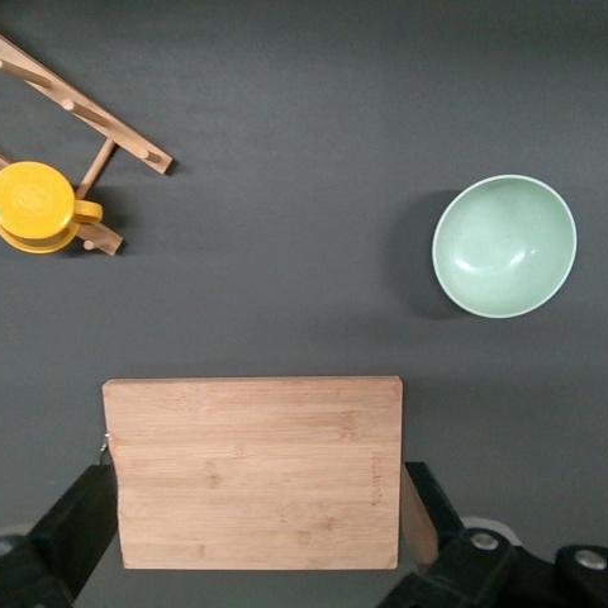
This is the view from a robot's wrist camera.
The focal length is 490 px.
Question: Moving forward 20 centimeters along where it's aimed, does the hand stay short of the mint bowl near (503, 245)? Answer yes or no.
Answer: Yes.

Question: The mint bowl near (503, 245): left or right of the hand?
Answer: That's right.

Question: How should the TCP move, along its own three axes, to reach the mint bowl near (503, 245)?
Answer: You'd move 22.6 centimeters right, 9.8 centimeters up and 34.5 centimeters forward.

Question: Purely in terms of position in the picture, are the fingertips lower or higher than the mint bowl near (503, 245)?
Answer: The fingertips are lower in the picture.

